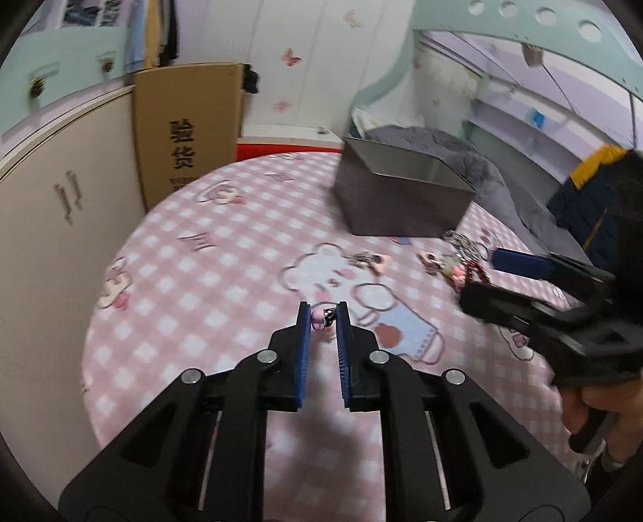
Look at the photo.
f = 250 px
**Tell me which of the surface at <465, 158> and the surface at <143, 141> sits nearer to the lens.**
the surface at <143, 141>

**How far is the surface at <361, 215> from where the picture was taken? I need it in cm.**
22.6 cm

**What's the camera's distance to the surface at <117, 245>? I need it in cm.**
70.7 cm

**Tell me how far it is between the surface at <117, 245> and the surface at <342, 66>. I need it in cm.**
165.1 cm

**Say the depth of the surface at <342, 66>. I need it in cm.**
134.6 cm

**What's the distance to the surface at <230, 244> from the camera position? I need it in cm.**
19.6 cm

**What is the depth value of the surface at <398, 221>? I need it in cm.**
23.8 cm

